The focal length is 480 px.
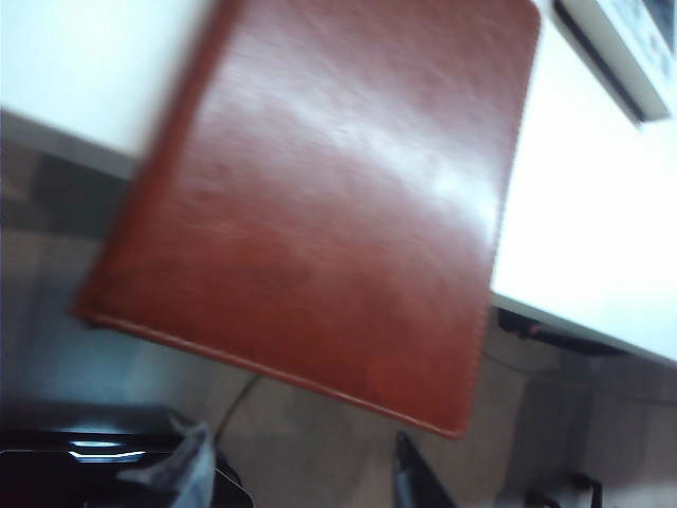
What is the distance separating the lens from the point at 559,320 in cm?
31.2

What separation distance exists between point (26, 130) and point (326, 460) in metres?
1.105

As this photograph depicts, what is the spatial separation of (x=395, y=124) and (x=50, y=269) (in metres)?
0.776

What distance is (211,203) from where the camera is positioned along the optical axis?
0.408ft

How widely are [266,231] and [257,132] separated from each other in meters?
0.028

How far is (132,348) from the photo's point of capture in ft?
2.767

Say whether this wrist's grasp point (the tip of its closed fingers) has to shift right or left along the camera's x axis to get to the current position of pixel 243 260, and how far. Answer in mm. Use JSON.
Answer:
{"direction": "left", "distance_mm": 19}

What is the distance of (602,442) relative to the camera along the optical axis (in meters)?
2.082

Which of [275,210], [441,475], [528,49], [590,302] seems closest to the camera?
[275,210]

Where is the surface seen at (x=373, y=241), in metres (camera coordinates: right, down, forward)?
(0.009, -0.005, 0.162)

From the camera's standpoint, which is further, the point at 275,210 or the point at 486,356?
the point at 486,356

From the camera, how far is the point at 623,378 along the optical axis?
7.466 ft

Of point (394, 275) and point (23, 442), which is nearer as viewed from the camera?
point (394, 275)

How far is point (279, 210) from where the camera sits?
0.138 meters

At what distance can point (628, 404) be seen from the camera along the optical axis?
2.304 m

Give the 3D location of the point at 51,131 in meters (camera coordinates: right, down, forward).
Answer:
(-0.076, -0.032, 0.123)

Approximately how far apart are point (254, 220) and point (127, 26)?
0.210 ft

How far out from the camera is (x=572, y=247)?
0.319m

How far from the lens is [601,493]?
193.8 cm

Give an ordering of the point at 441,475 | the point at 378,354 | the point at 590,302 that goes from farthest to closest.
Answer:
the point at 441,475 > the point at 590,302 > the point at 378,354

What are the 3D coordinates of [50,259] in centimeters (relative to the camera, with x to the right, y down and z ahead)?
(-47.4, 0.7, 77.0)

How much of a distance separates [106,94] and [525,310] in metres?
0.247

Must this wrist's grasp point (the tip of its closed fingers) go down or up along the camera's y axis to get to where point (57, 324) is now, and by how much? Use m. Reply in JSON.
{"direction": "down", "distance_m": 0.073}

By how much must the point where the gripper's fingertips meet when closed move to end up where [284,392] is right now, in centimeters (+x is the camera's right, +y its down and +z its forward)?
(-12.8, 25.8, 94.3)

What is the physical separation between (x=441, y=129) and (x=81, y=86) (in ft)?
0.409

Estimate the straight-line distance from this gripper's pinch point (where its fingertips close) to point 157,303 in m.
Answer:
0.049

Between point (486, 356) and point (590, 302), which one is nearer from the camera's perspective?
point (590, 302)
